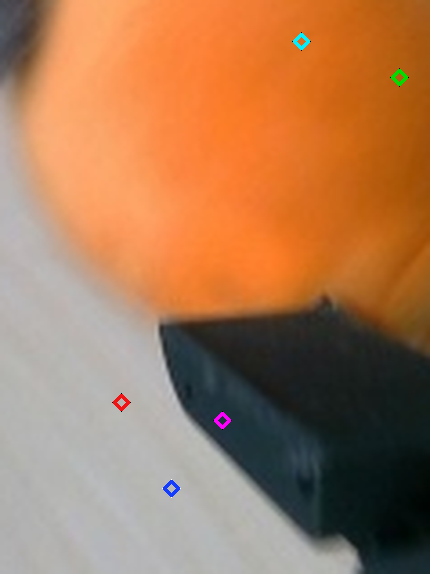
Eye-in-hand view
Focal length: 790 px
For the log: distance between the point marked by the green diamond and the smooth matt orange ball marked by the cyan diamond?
1.4 cm
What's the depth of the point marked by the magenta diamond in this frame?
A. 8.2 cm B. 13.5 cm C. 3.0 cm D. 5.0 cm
A
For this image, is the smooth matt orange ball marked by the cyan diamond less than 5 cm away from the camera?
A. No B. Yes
A
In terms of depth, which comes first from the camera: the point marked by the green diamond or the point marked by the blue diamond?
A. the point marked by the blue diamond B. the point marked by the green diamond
B
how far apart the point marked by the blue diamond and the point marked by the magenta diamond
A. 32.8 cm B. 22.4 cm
B
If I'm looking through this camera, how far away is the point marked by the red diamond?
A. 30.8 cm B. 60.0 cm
A
